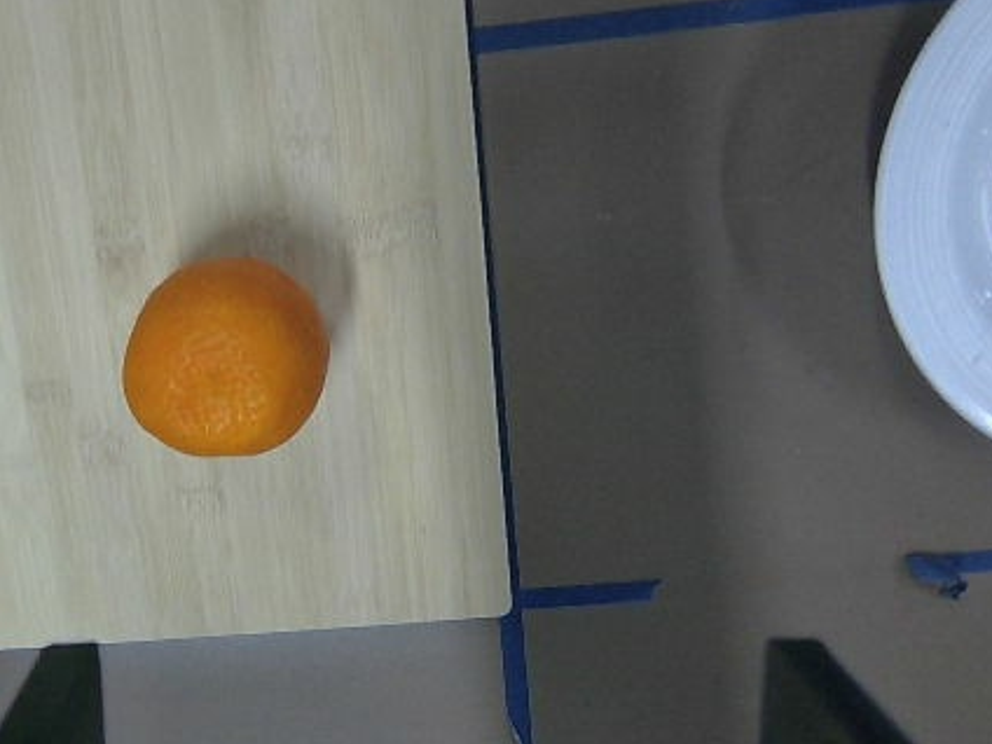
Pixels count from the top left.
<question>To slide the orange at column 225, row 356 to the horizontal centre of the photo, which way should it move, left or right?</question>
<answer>Right</answer>
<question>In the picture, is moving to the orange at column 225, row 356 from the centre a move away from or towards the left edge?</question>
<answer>Towards</answer>
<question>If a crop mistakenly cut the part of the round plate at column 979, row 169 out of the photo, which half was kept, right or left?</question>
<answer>Left</answer>
